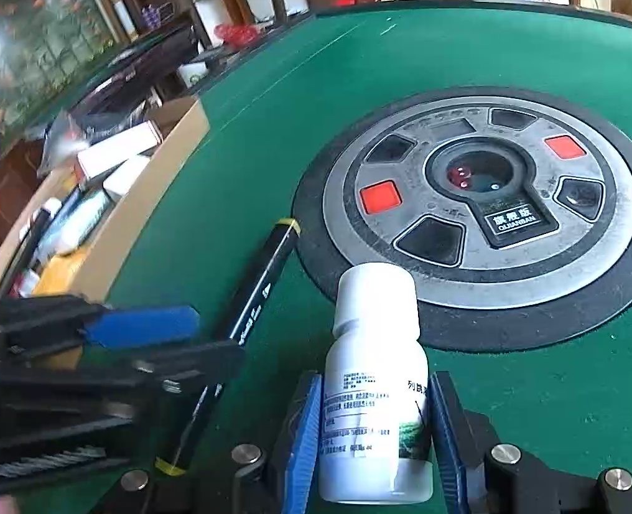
Question: Work out which of pixel (379, 412) and pixel (575, 328) is closer to the camera.
Answer: Pixel (379, 412), I think.

Question: Find a round grey control panel and give the pixel.
Answer: (479, 203)

Question: Pixel (127, 29) and pixel (216, 227): which is further from the camera?
Answer: It would be pixel (127, 29).

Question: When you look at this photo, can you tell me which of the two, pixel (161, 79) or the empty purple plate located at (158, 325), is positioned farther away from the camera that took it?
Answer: I can't answer that: there isn't an empty purple plate in the photo.

Question: Give the pixel coordinates of a white labelled bottle.
Answer: (374, 389)

